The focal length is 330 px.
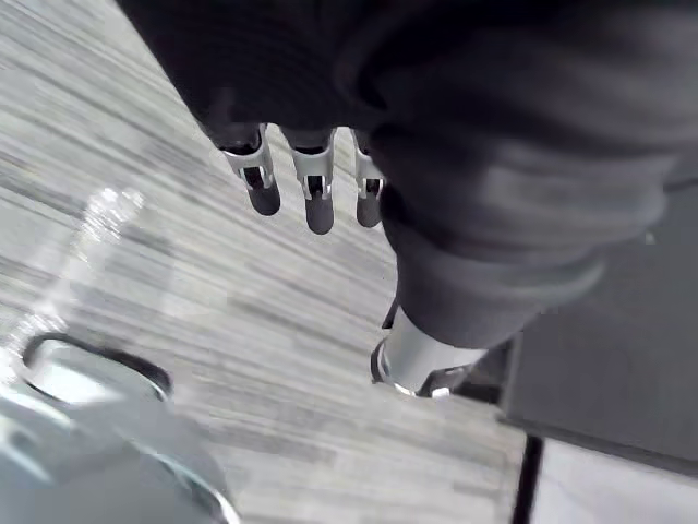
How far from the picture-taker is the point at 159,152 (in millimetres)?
549

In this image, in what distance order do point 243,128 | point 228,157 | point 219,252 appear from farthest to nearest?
point 219,252
point 228,157
point 243,128

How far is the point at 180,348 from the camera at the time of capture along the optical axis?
1.750 feet

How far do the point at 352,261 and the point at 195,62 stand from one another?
640mm

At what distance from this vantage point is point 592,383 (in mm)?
449

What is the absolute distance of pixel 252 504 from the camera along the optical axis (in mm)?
563

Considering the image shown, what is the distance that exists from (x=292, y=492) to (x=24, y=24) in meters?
0.886

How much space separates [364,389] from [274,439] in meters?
0.202

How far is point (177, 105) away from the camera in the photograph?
0.566 meters

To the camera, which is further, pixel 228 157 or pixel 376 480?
pixel 376 480

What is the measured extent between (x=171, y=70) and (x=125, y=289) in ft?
1.750

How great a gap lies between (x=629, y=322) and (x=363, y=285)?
17.88 inches

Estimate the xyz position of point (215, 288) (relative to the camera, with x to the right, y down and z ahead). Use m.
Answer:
(-0.249, 0.020, 0.569)

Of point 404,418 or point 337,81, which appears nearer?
point 337,81

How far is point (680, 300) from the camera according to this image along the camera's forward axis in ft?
1.315

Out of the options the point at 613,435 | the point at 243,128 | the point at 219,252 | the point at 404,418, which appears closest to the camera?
the point at 243,128

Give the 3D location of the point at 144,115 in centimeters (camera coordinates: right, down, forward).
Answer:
(-35.9, -27.4, 54.4)

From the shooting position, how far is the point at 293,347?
62.7 cm

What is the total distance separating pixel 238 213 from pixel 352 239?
243 millimetres

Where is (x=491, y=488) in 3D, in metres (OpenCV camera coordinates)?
(0.350, 0.552, 0.855)

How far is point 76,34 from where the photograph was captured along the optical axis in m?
0.506

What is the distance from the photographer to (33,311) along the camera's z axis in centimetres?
44.7

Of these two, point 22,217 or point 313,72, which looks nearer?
point 313,72
